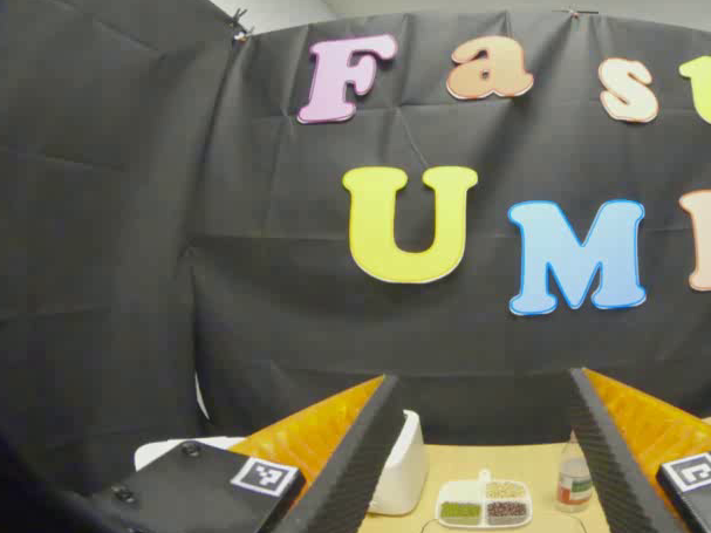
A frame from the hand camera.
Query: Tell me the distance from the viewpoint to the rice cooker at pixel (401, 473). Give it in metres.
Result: 0.550
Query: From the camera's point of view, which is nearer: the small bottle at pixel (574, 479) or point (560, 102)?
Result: small bottle at pixel (574, 479)
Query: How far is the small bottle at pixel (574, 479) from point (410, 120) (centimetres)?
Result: 103.5
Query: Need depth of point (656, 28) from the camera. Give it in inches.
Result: 25.4
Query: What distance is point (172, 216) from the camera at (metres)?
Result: 1.070
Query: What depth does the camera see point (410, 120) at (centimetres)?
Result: 96.8
